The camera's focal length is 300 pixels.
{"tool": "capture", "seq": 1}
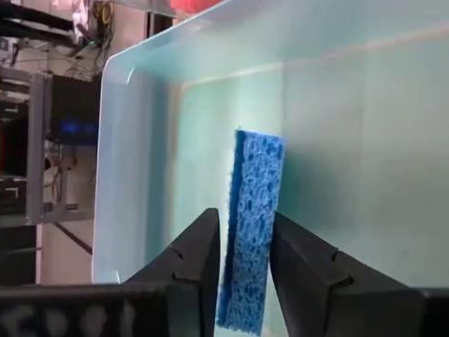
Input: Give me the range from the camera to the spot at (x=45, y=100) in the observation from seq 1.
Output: It's about 213.4 cm away.
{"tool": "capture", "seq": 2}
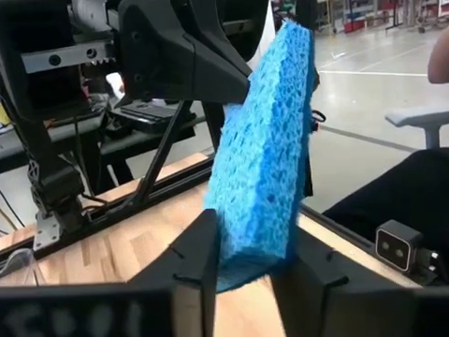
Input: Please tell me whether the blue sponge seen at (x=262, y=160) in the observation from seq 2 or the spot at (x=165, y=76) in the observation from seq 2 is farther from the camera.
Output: My answer is the spot at (x=165, y=76) in the observation from seq 2.
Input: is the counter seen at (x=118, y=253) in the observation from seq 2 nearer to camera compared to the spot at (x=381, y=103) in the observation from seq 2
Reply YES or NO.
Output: YES.
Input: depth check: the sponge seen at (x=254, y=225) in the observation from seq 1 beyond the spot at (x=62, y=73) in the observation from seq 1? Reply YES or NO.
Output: NO.
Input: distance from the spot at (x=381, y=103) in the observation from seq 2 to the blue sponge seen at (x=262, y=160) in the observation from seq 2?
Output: That's roughly 333.7 cm.
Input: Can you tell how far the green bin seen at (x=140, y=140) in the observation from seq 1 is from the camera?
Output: Its depth is about 26.1 cm.
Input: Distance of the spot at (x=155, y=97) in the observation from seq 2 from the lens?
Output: It's 19.0 cm away.
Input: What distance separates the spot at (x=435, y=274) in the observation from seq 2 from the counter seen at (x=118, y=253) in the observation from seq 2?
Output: approx 47.9 cm
